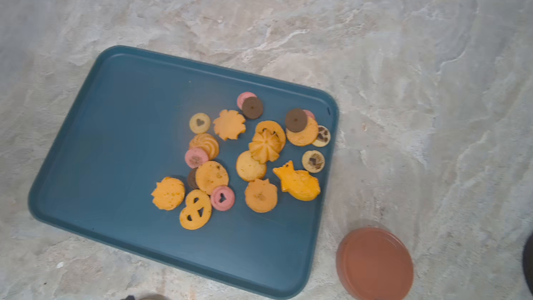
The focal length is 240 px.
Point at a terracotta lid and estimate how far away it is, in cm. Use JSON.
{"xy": [375, 265], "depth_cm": 28.5}
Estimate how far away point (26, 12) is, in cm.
43.4
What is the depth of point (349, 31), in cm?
39.3
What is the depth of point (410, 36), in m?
0.387
